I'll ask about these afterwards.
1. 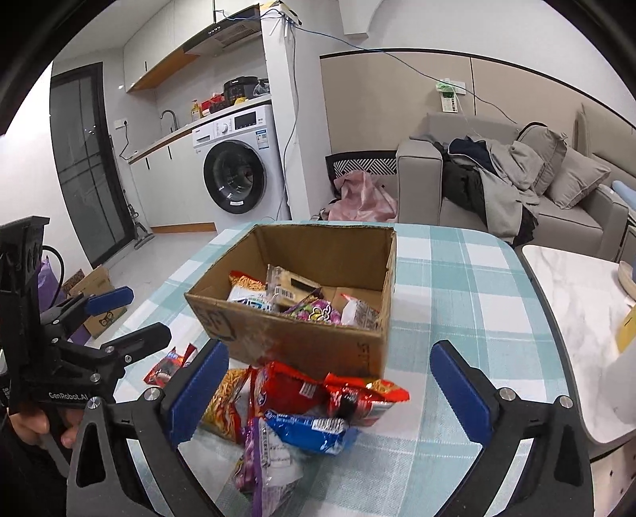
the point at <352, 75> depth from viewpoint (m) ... 1.34
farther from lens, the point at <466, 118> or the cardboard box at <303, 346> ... point at <466, 118>
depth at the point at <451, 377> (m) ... 0.08
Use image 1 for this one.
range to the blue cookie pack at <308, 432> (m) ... 0.15
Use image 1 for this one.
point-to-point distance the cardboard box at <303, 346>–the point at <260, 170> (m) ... 1.34
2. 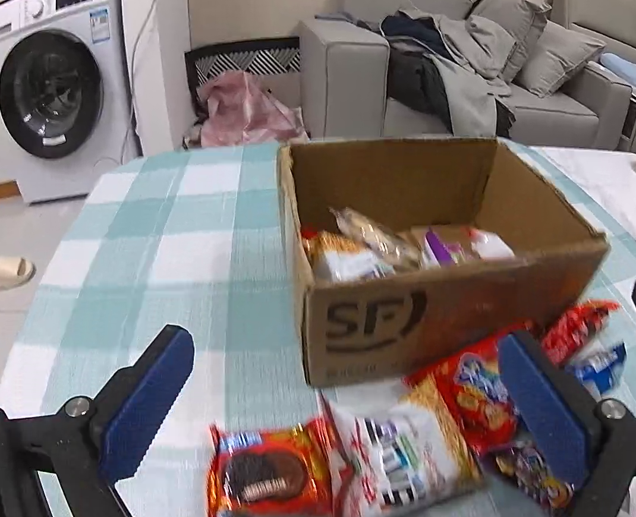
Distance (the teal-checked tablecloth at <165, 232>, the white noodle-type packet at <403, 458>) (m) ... 0.33
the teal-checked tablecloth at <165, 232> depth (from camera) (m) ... 0.38
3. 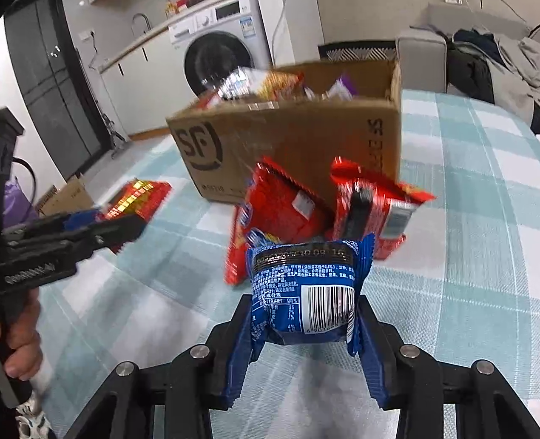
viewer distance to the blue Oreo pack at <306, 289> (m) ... 0.10
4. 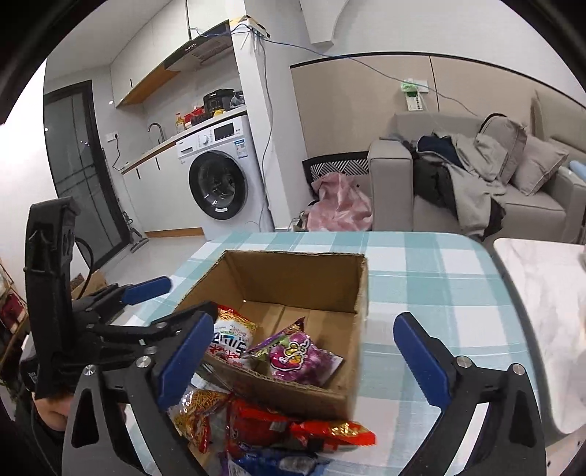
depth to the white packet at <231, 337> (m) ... 0.22
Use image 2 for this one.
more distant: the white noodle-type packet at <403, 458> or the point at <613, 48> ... point at <613, 48>
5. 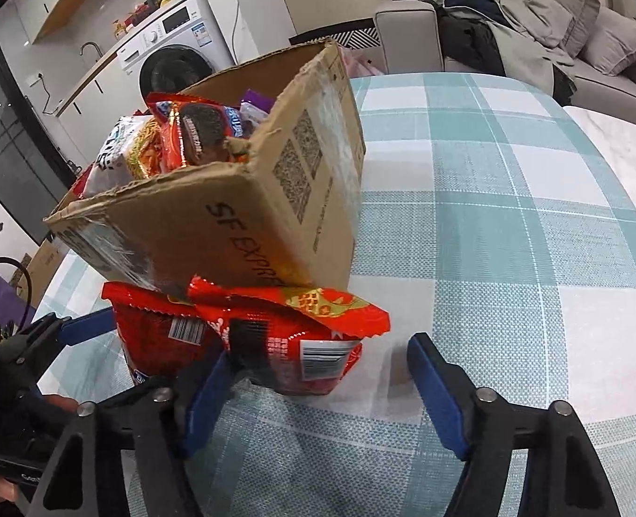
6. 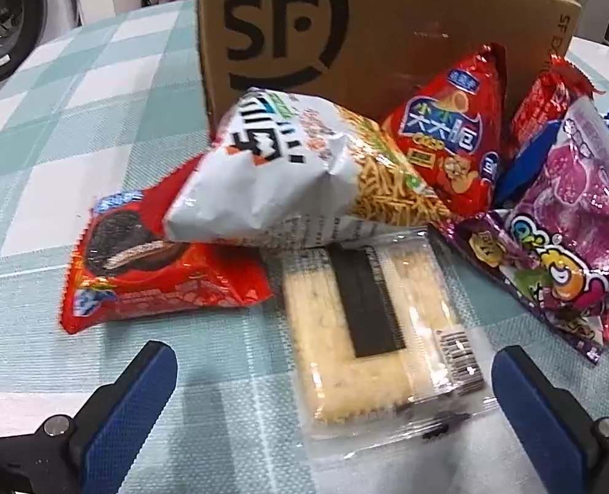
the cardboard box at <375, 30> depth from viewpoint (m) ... 0.16
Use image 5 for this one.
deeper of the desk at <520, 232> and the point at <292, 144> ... desk at <520, 232>
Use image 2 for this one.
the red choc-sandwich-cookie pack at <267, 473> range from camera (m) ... 0.17
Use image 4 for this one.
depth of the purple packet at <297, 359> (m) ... 0.20
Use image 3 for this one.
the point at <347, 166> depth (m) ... 0.14
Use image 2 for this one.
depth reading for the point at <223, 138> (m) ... 1.41
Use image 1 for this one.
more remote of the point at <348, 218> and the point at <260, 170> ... point at <348, 218>
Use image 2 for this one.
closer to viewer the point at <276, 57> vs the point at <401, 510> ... point at <401, 510>
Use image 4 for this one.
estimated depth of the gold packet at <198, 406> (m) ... 0.17
